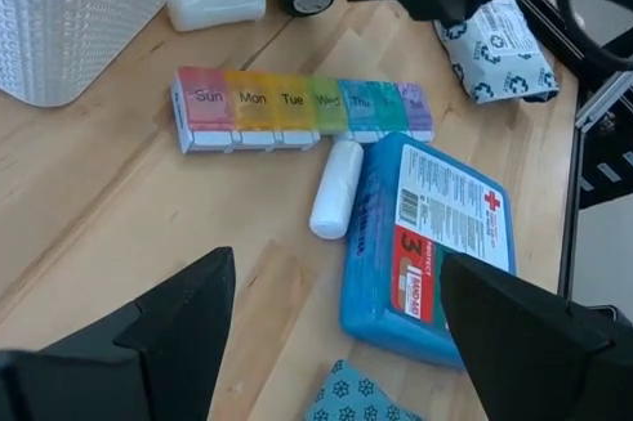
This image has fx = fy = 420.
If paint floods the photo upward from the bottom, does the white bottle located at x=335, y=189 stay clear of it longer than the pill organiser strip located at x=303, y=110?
No.
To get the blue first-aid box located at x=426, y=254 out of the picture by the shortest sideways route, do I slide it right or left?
Right.
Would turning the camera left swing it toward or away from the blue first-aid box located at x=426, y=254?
Away from.
